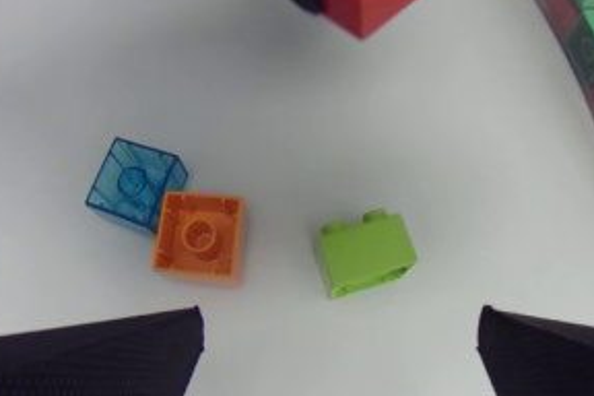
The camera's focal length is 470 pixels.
If the image were mirrored left-to-right, which side would the green brick at (x=366, y=252) be on relative to the orange brick at (x=201, y=238), right or left? Return JSON.
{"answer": "left"}
If you widened the canvas to add room next to the green brick at (x=366, y=252) on the side away from the orange brick at (x=201, y=238), which edge would you extend, left or right? Return JSON.
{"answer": "right"}
